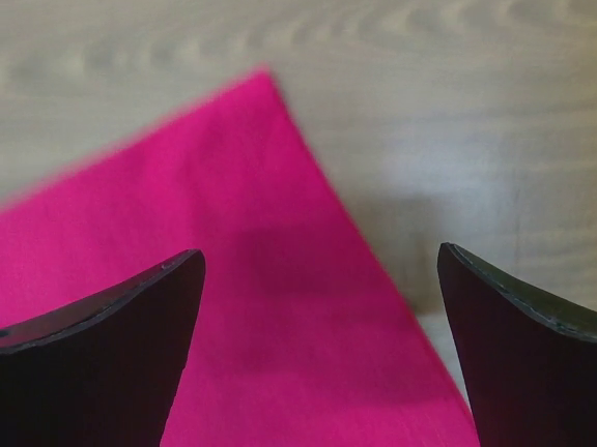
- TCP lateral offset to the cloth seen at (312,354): Left by 0.004 m
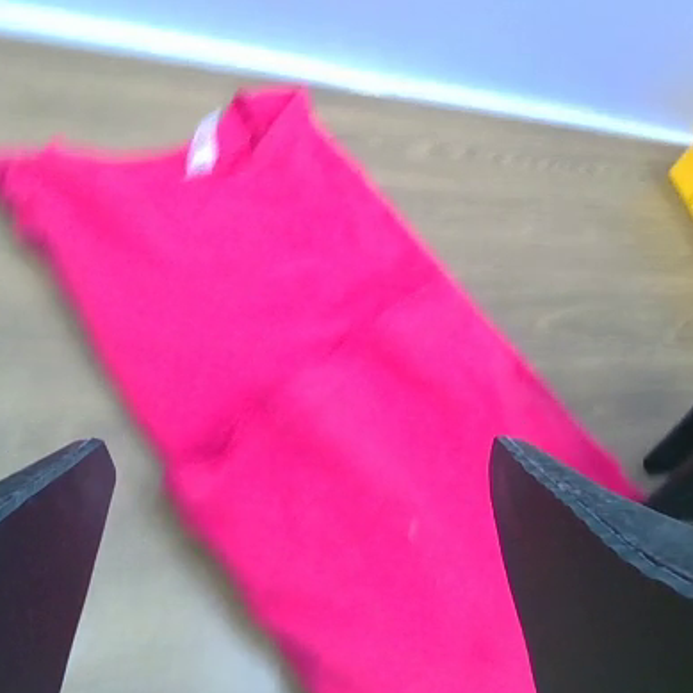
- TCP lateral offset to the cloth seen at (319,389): Right by 0.002 m
